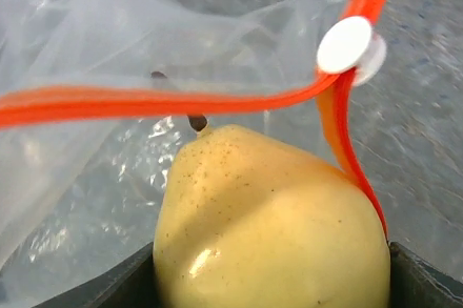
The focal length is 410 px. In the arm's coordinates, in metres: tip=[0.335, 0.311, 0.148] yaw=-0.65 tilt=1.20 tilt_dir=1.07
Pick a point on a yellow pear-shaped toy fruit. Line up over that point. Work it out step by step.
Yellow pear-shaped toy fruit: pixel (273, 260)
Going straight down, the gripper lands at: (275, 247)
Error right in the picture ≈ 0.017 m
Error up in the picture ≈ -0.011 m
Picture right, in the arm's axes = (cos(yaw), sin(yaw)) = (cos(-0.65), sin(-0.65)) = (0.796, -0.605)
Picture up, in the arm's axes = (-sin(yaw), cos(yaw)) = (0.605, 0.796)
Move = error right · picture right + error up · picture up = 0.017 · (0.796, -0.605) + (-0.011) · (0.605, 0.796) = (0.007, -0.019) m
Target = tip + move = (0.335, 0.311) + (0.007, -0.019) = (0.342, 0.292) m
Length of the move = √(0.007² + (-0.019)²) = 0.02025 m
Lined up before the move (within 0.02 m)? 0.02025 ≥ 0.02, so no
